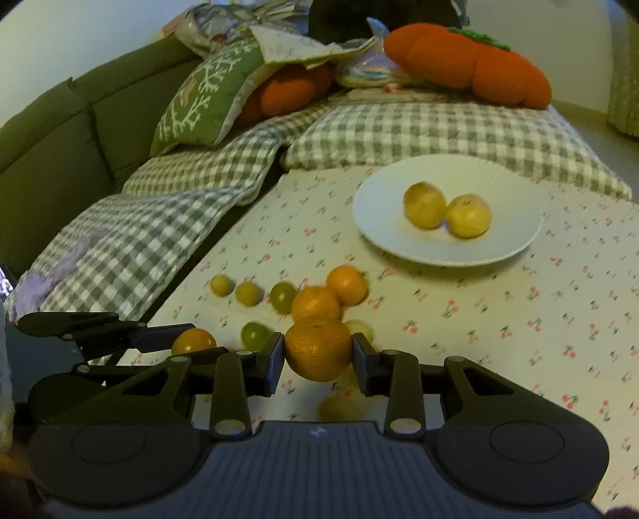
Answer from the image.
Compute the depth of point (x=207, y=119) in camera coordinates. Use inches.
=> Close to 19.3 in.
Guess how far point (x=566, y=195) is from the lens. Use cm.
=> Looks like 29.2 cm.
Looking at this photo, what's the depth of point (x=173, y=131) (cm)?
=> It's about 54.9 cm away.
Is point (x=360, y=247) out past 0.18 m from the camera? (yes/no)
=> Yes
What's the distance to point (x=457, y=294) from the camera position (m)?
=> 0.250 m from the camera.
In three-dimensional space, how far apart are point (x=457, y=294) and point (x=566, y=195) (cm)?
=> Roughly 25.4 cm in a straight line.
